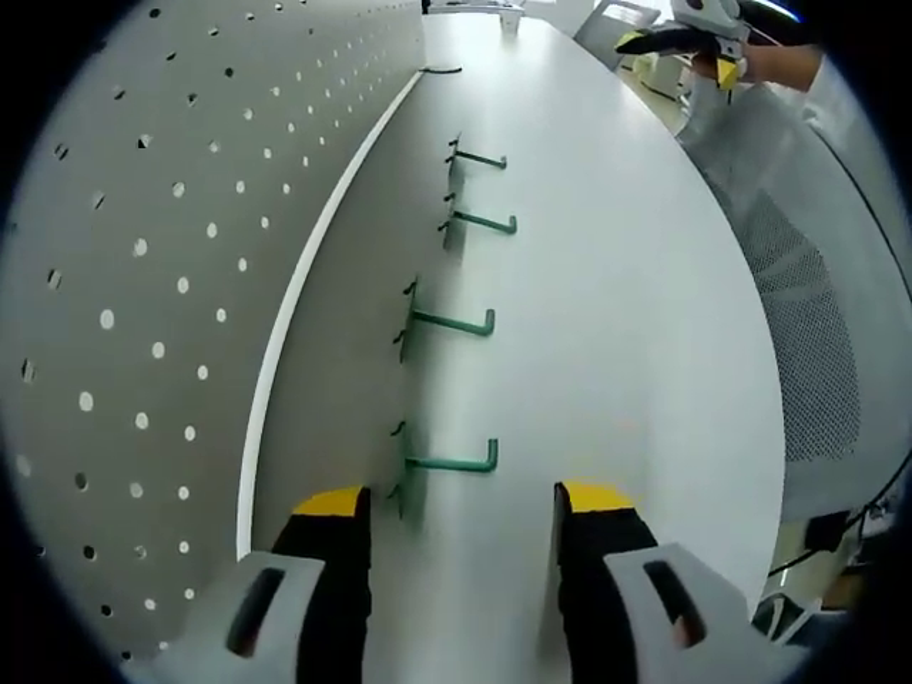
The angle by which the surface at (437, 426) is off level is 0 deg.
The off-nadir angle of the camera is 22 deg.
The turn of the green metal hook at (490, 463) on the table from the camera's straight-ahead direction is 86 deg.
